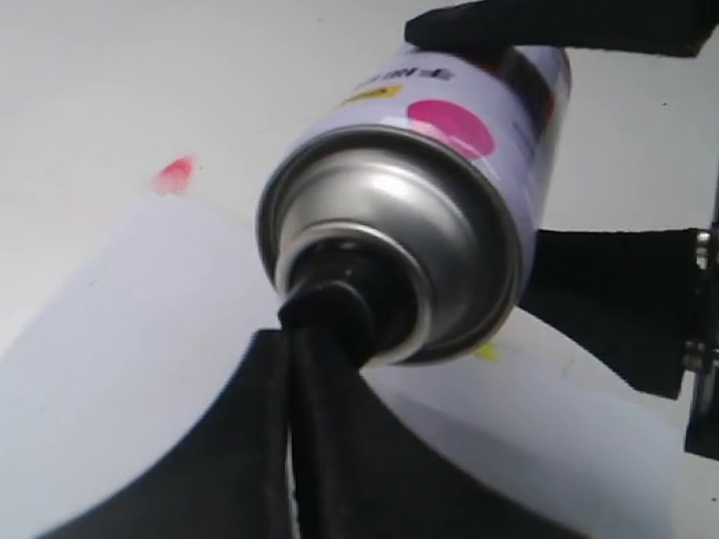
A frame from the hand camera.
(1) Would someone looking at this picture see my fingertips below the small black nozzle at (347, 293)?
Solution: Yes
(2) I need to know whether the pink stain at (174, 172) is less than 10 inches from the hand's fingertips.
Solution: Yes
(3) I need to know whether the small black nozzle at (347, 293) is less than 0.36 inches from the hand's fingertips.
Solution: No
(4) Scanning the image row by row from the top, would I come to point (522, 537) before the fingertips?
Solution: No
